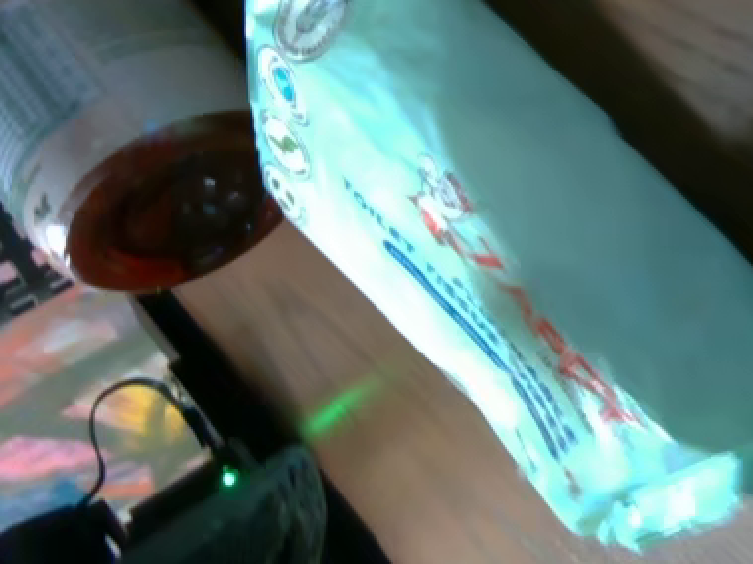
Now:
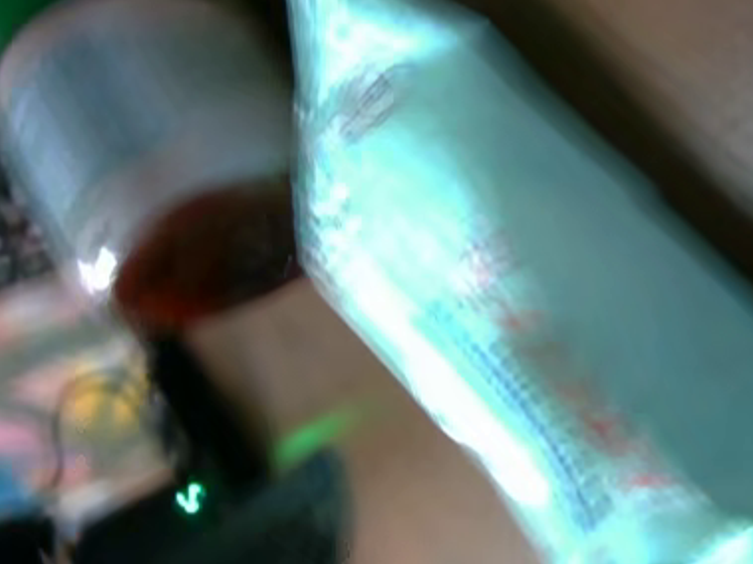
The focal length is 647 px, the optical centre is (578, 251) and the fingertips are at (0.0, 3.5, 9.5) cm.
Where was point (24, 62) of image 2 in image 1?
out of view
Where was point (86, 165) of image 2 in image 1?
[20, 138]
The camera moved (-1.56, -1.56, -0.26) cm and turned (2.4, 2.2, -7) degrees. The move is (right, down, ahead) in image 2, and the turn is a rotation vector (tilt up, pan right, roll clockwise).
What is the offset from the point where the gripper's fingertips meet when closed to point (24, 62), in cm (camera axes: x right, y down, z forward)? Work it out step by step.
Match in image 1: out of view, so can't triangulate
Depth ~ 14.6 cm
Right of the camera ~ -12.7 cm
Down from the camera ~ -4.3 cm
From the fingertips = (right, down, depth) - fingertips = (-12.7, -4.3, 14.6) - (0.0, 3.5, 9.5) = (-12.7, -7.8, 5.1) cm
Is that point where the fingertips would close? no
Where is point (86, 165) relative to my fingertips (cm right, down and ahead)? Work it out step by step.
Match in image 1: (20, 138)
Lens distortion: small
With the camera's turn undone = (20, 138) rotated by (-2.4, -2.2, 7) degrees = (-3, 92)
Disparity in x = -3 - 86 = -89 px
Pixels from centre = -3 - 578 = -581 px
Depth = (focal length * move right - pixels from centre * move ahead) / disparity = (647 * (-1.56) - (-581) * (-0.26)) / (-89) = (-1009.32 - 151.06) / (-89) = -1160.38 / (-89) = 13.0 cm
Right of the camera = (x - centre x) * depth / focal length = (86 - 578) * 13.0 / 647 = -9.9 cm
Down from the camera = (y - centre y) * depth / focal length = (165 - 251) * 13.0 / 647 = -1.7 cm
From the fingertips = (right, down, depth) - fingertips = (-9.9, -1.7, 13.0) - (0.0, 3.5, 9.5) = (-9.9, -5.2, 3.5) cm
Is that point where the fingertips would close? no
